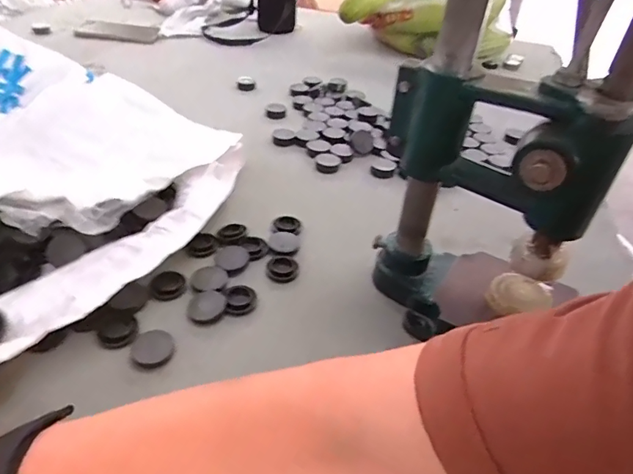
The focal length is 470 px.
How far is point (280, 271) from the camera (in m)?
0.46
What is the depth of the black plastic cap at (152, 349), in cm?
37.0
